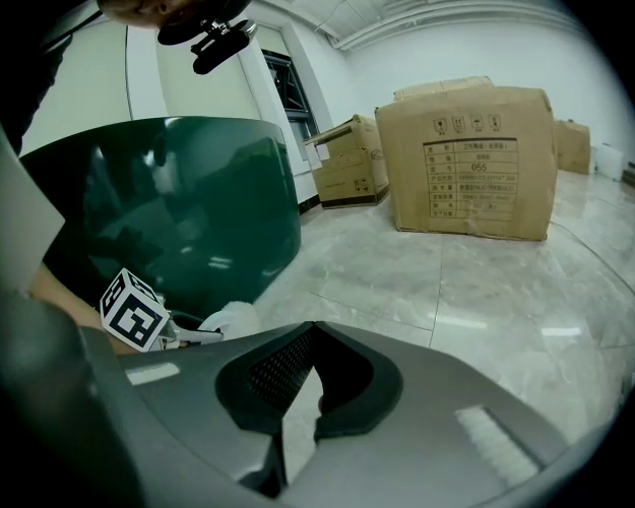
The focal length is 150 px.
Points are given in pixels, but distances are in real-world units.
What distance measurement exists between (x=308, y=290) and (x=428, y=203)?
0.465 metres

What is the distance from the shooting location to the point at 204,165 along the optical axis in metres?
0.267

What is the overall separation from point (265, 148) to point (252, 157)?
0.224 feet

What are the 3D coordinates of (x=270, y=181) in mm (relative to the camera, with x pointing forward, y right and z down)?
(443, -149, -230)

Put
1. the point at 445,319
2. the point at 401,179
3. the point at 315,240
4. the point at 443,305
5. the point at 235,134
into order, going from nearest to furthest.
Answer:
the point at 445,319, the point at 443,305, the point at 235,134, the point at 401,179, the point at 315,240

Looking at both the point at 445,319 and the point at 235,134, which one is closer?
the point at 445,319

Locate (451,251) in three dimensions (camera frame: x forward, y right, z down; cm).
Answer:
(35.7, 38.7, -0.4)

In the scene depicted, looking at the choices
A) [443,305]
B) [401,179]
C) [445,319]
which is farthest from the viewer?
[401,179]

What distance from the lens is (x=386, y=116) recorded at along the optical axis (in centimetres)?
32.9

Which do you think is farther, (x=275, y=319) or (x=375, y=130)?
(x=375, y=130)

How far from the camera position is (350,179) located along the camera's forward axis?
869 mm

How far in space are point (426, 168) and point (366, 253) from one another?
12.86 inches

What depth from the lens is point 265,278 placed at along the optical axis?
49.2 cm

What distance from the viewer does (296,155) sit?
1092 millimetres

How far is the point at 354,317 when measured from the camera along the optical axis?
0.316 m

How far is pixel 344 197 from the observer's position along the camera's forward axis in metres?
0.974

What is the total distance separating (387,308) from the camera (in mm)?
306

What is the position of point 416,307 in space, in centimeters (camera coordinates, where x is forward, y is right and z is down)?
(28.0, 20.6, 11.3)

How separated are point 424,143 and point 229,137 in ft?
1.725

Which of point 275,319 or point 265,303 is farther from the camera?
point 265,303

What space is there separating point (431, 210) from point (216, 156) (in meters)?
0.630

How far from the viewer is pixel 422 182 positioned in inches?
15.18

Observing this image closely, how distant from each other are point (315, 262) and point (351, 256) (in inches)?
5.10
